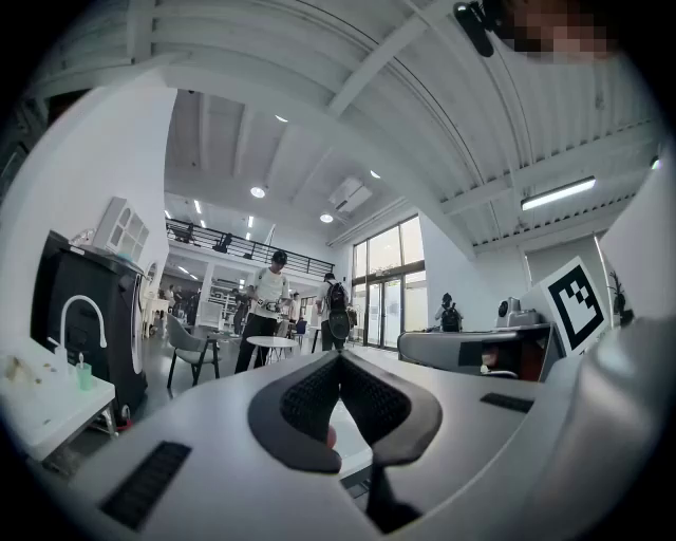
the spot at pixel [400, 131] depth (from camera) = 42.6 in
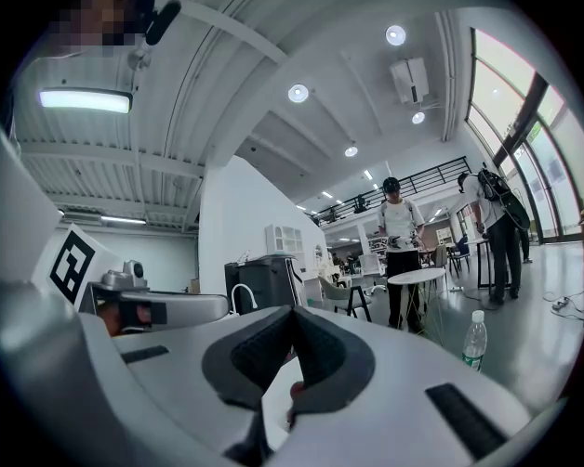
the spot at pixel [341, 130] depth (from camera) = 161.8 in
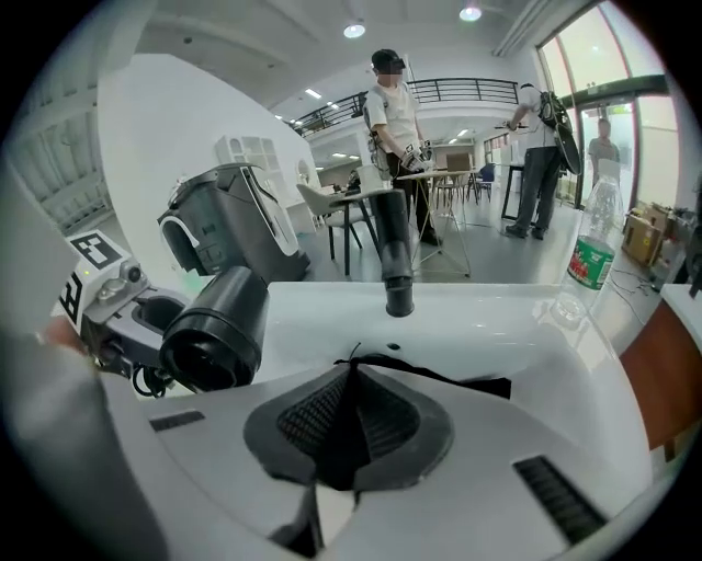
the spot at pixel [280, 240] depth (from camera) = 46.4 in
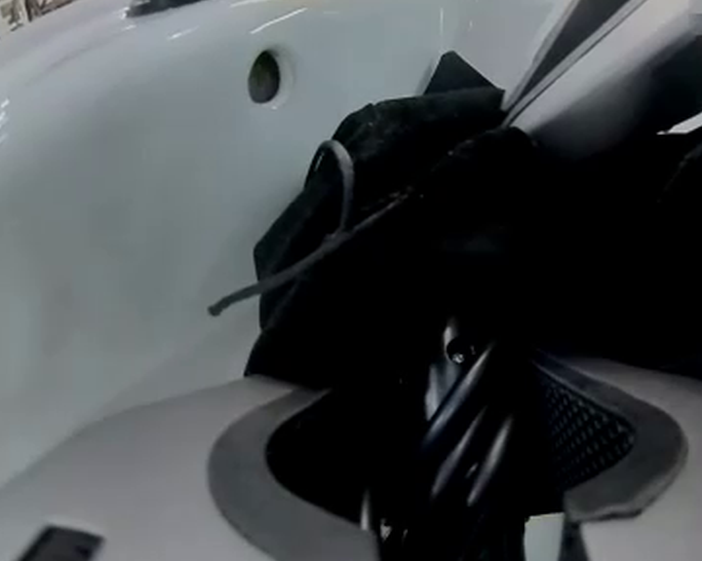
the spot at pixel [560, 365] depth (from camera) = 3.2 in
